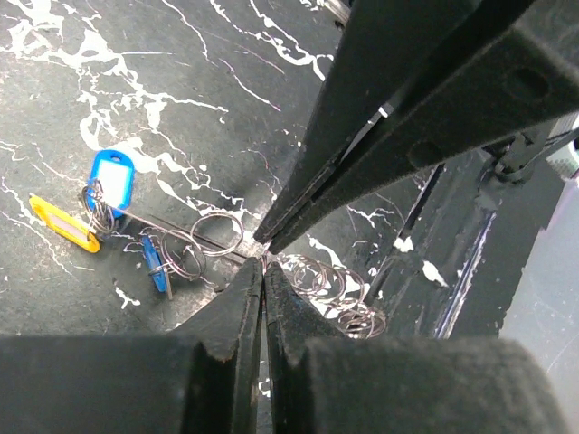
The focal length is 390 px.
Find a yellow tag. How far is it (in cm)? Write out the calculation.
Location: (59, 221)
Edges: (29, 204), (99, 245)
Apparent span = sqrt((99 - 29)^2 + (245 - 204)^2) = 81 px
Actual span: about 4.2 cm
Depth = focal length * actual span / apparent span = 390 * 4.2 / 81 = 20.2 cm
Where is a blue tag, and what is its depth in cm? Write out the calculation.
Location: (111, 166)
Edges: (90, 171), (132, 183)
Apparent span = sqrt((132 - 90)^2 + (183 - 171)^2) = 44 px
Actual span: about 2.3 cm
Depth = focal length * actual span / apparent span = 390 * 2.3 / 44 = 20.4 cm
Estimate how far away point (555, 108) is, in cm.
7.5
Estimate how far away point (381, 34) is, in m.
0.088
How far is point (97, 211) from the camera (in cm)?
21.9
